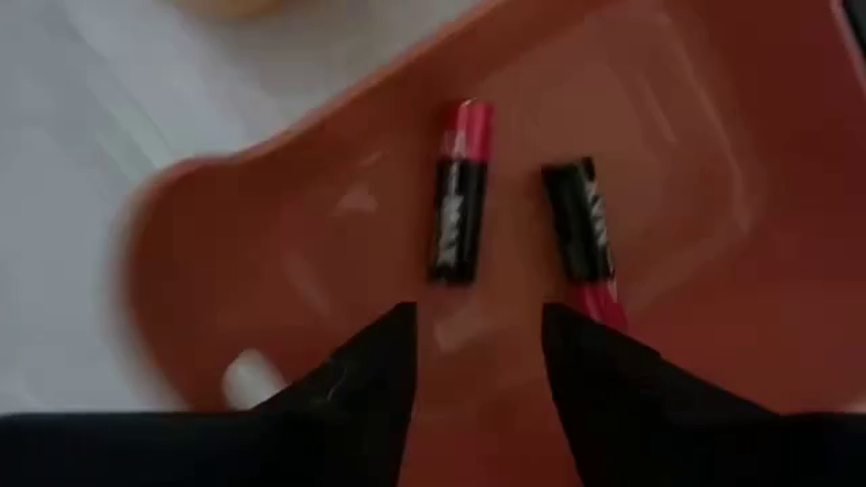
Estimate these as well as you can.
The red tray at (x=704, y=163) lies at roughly 129 mm from the camera.
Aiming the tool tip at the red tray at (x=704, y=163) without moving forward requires 69 mm right and 34 mm up.
